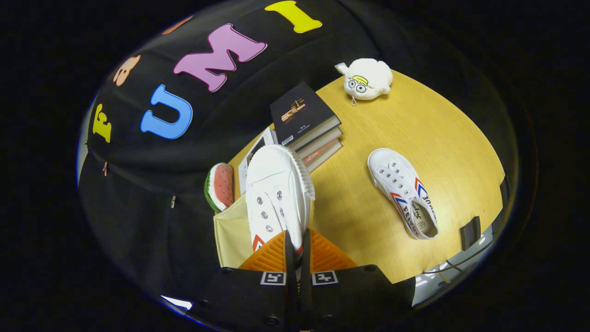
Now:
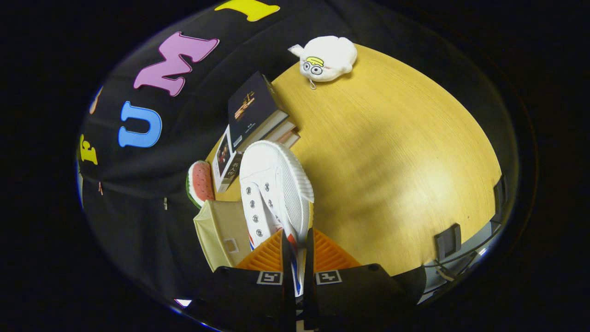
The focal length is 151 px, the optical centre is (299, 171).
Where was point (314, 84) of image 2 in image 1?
[355, 101]
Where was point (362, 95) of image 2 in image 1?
[397, 113]
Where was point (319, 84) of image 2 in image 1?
[360, 102]
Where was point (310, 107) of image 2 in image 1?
[352, 120]
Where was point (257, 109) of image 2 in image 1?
[311, 113]
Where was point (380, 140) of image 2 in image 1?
[414, 150]
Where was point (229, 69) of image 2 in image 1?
[271, 77]
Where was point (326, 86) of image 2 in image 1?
[366, 104]
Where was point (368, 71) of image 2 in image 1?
[401, 94]
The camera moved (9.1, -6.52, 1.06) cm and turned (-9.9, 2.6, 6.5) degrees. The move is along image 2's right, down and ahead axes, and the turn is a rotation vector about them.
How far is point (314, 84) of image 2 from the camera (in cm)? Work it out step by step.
In image 1: (355, 101)
Lens distortion: too large to triangulate
Depth ~ 39.2 cm
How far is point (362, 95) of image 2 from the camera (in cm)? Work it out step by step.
In image 1: (397, 113)
Lens distortion: too large to triangulate
Depth ~ 29.9 cm
